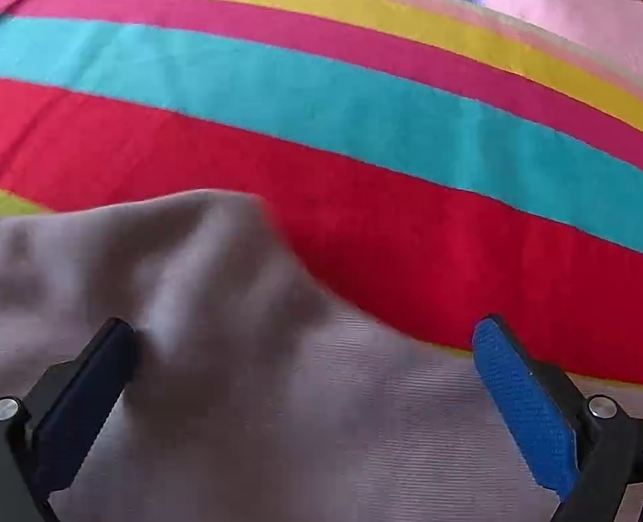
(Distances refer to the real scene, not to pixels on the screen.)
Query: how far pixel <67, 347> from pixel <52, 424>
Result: 0.043 m.
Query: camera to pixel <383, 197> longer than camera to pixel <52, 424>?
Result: Yes.
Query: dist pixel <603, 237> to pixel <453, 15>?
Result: 0.176 m.
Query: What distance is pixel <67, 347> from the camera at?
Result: 0.101 m.
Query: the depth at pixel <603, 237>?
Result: 0.160 m.
